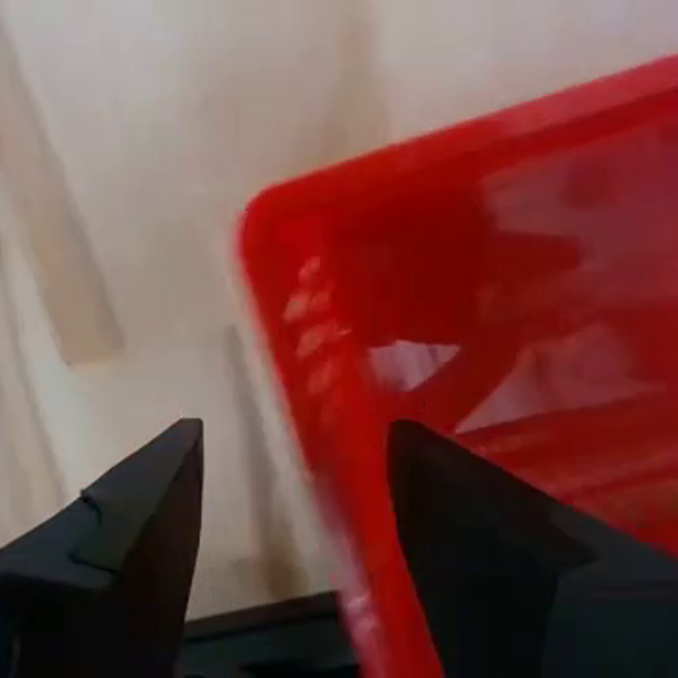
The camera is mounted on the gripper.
In order to align with the red basket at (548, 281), should the arm translate left or right? Tell me briefly. -> I'd say right.
How far must the end effector move forward until its tips are level with the red basket? Tell me briefly. -> About 1.7 inches along the axis.
Teleop check: in the wrist view, should I jog up or down to line up with the red basket, and how far? Tell me briefly. -> About 0.8 inches up.
